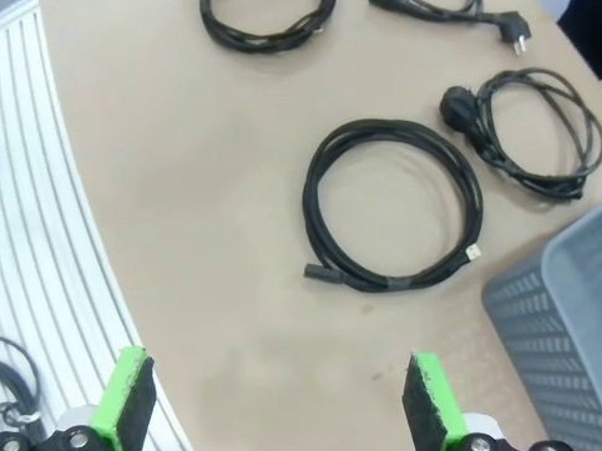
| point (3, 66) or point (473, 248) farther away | point (3, 66) |
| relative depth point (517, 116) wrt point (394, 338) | 6.6 centimetres |
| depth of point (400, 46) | 46.1 centimetres |
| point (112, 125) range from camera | 42.5 centimetres |
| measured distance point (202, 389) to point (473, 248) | 26.6 centimetres |
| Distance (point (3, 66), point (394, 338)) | 73.7 centimetres |
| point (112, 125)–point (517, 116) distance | 42.5 centimetres |
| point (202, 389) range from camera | 36.1 centimetres |
